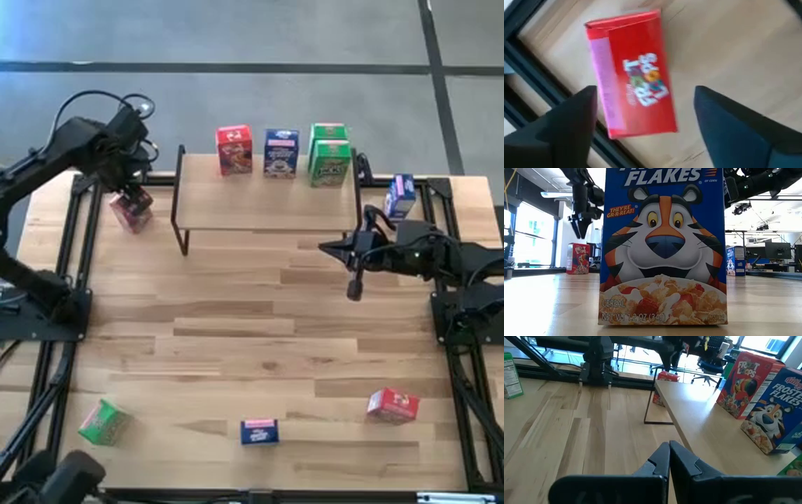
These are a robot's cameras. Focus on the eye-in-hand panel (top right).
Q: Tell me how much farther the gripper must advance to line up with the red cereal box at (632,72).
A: The red cereal box at (632,72): 0.016 meters.
